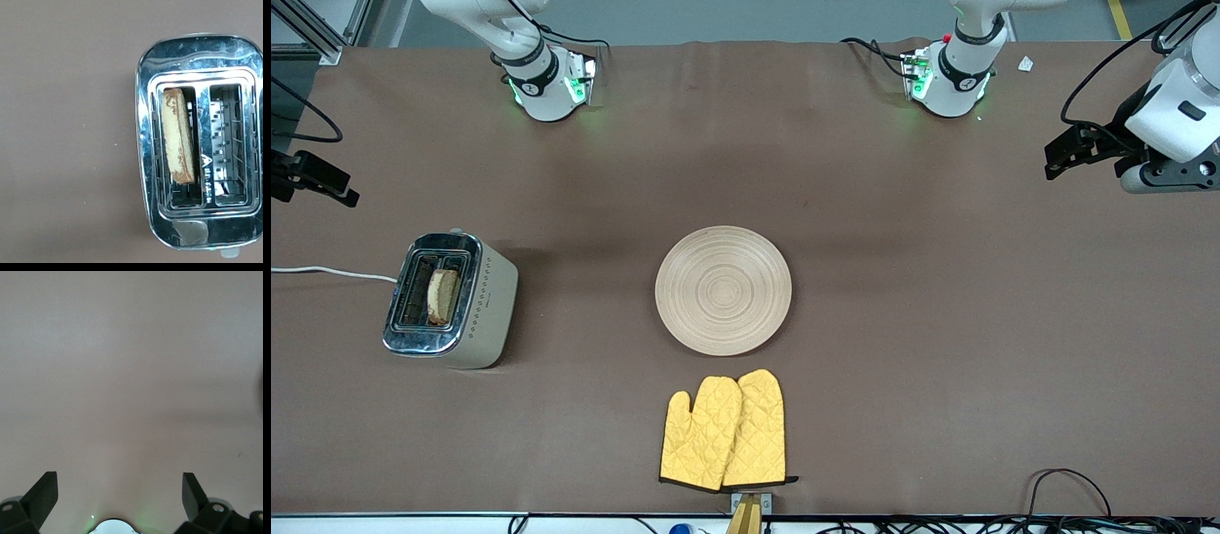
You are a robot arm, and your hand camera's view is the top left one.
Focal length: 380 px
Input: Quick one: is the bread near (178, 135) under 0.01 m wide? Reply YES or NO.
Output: NO
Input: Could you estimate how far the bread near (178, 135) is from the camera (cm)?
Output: 40.8
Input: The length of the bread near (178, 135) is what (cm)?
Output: 10.7
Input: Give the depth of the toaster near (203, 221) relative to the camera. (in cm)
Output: 43.9
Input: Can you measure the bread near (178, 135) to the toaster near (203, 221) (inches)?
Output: 4.2
